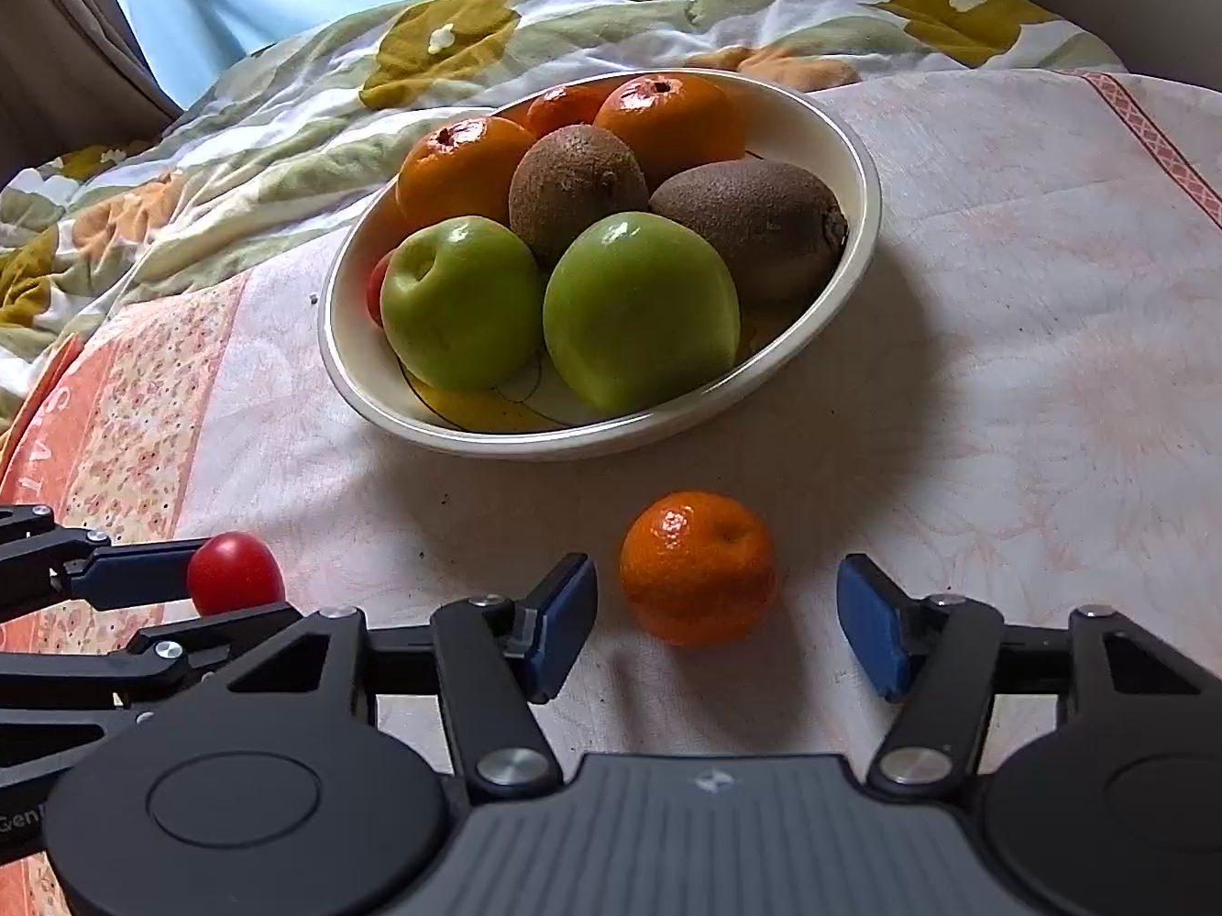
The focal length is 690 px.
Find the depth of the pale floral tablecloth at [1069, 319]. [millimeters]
Approx. 213 mm.
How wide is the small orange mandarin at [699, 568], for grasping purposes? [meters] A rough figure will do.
Approx. 0.03 m.
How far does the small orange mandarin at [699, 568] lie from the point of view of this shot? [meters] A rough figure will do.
Approx. 0.13 m.
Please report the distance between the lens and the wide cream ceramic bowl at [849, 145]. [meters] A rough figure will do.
Approx. 0.23 m.
